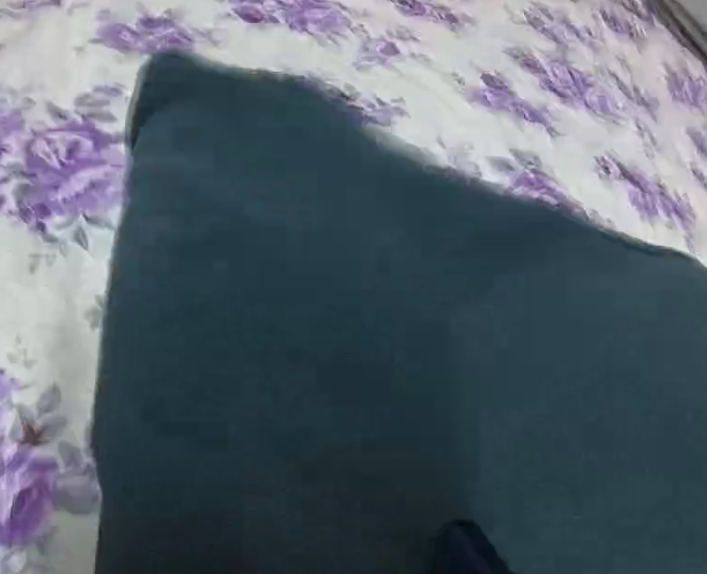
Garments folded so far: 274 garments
What's the depth to the dark teal pants at pixel (398,419)? Reply in plain English.
Answer:
About 0.116 m from the camera.
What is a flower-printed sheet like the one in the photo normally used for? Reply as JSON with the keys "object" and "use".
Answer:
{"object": "flower-printed sheet", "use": "covering a bed"}
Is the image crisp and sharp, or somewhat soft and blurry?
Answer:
Somewhat soft and blurry
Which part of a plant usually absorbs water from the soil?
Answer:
The roots
The dark teal pants at pixel (398,419) from the spot at pixel (378,538), distance? Reply in plain English.
Answer:
About 0.026 m apart.
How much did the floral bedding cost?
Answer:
The photo can't show what the floral bedding cost, so I can't tell.
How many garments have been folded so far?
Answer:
So far, 274 garments have been folded.
